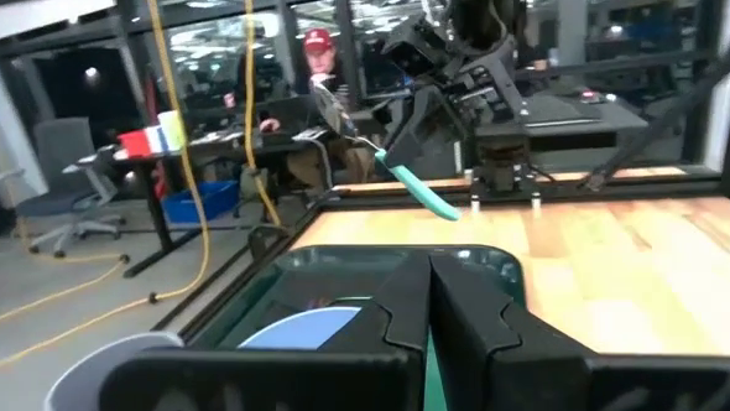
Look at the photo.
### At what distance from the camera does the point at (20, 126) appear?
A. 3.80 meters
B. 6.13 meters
A. 3.80 meters

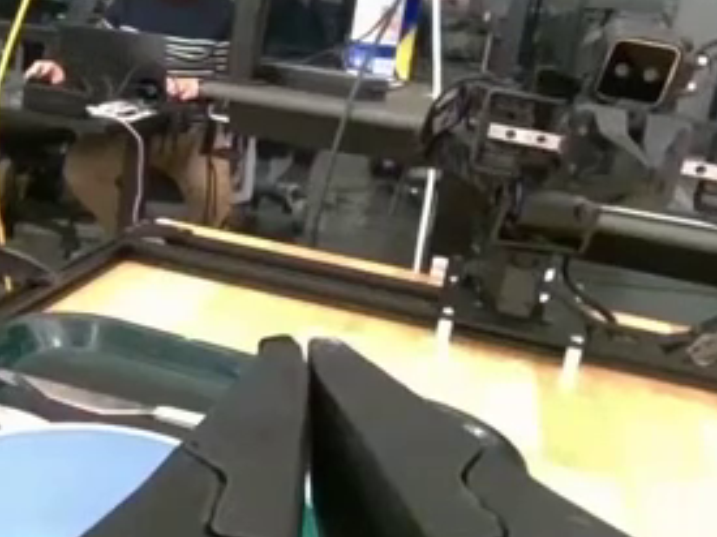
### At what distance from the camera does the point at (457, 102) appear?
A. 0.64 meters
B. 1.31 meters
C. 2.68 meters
A. 0.64 meters

